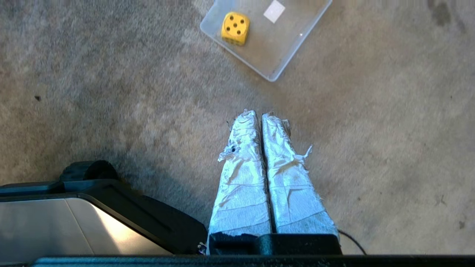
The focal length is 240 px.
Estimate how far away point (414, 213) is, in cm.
57.3
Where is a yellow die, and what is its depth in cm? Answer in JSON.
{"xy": [235, 30], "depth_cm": 46.7}
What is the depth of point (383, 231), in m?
0.581
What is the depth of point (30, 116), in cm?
55.3
